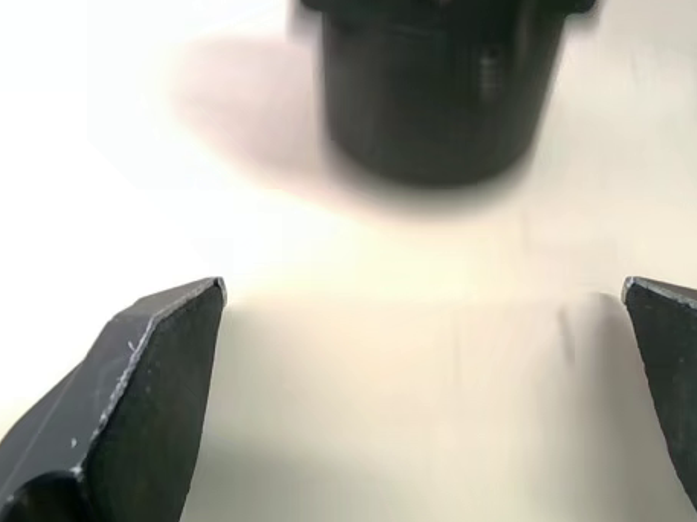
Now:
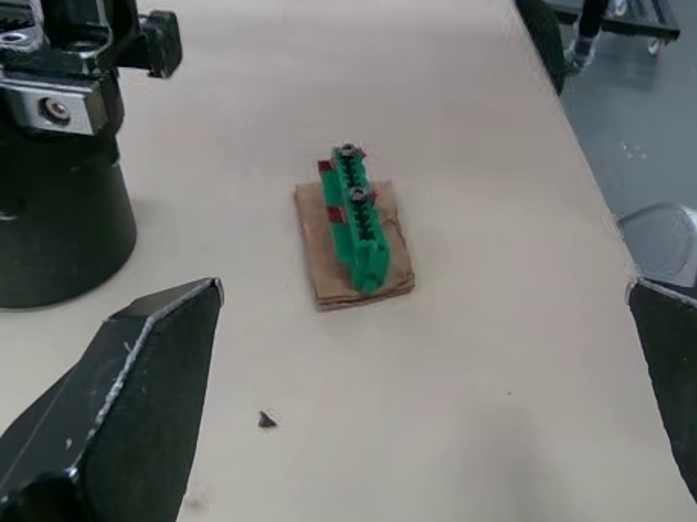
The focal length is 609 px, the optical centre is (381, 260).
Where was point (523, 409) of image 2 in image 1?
out of view
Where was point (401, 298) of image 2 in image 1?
out of view
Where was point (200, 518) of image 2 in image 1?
out of view
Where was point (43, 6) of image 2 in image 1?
out of view
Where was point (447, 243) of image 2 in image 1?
out of view
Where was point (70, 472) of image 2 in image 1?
on the gripper
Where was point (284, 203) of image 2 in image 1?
out of view
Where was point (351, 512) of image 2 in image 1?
out of view
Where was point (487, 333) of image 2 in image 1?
out of view
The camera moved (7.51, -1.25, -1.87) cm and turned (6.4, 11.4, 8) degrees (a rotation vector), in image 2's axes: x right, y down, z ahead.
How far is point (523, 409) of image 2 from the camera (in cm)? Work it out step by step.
In image 1: out of view, so can't triangulate
Depth by eye ≈ 13.9 cm
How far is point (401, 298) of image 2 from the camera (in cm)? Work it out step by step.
In image 1: out of view, so can't triangulate
Depth by eye ≈ 16.3 cm
